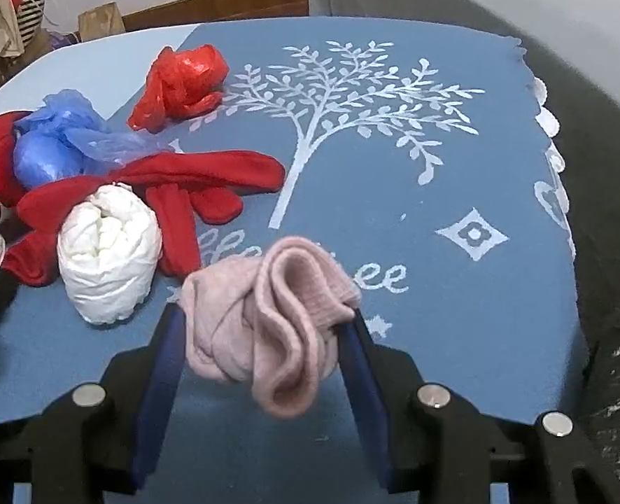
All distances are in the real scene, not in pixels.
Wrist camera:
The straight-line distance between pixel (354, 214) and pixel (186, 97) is 6 in.
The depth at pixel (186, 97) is 11 in.
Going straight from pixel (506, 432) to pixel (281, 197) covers 7 in.
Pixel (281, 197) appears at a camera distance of 9 in.
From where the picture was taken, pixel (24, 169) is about 7 in away.
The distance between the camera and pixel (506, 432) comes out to 3 in.
